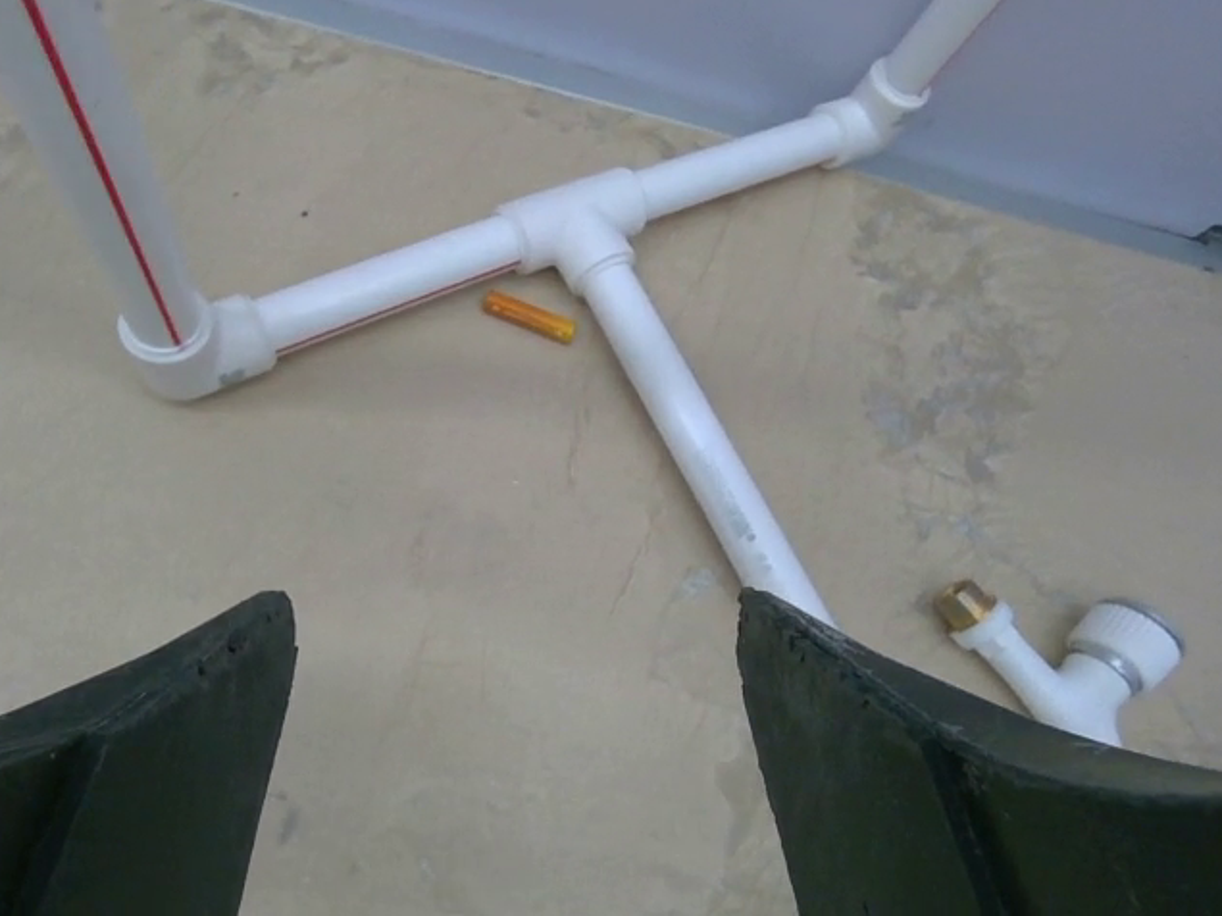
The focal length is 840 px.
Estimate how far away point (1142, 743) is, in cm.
38.2
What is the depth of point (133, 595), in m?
0.319
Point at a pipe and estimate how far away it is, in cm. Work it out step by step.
Location: (364, 291)
Edges: (265, 327), (516, 240)
Apparent size = sqrt((516 - 265)^2 + (327 - 240)^2) = 266 px
True size: about 11.6 cm
Distance from the camera = focal length * true size / apparent size = 840 * 11.6 / 266 = 36.6 cm
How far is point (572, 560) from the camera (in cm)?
35.8
